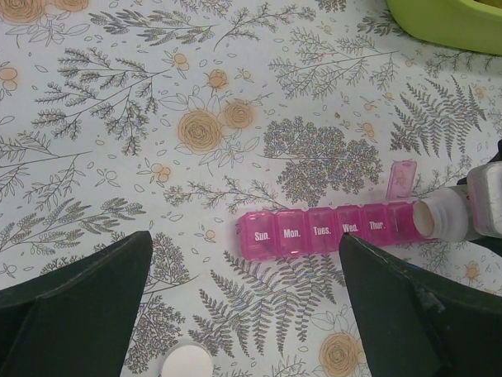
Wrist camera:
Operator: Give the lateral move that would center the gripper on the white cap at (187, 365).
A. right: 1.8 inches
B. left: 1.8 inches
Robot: B
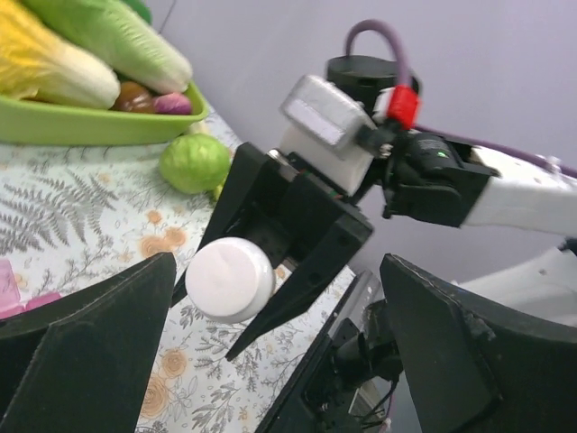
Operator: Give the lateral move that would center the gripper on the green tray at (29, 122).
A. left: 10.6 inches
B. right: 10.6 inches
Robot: A
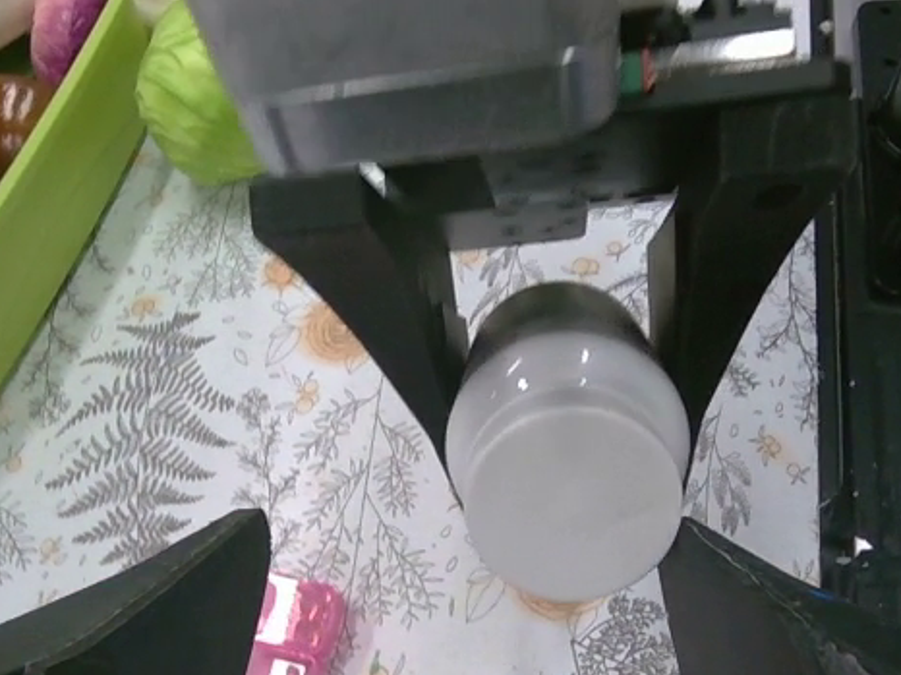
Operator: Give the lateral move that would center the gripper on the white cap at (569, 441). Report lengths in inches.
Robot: right: 0.7 inches
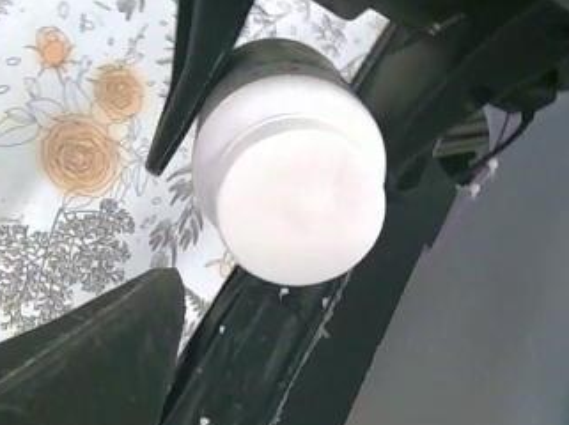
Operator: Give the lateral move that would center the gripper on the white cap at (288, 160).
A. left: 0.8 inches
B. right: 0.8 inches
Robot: A
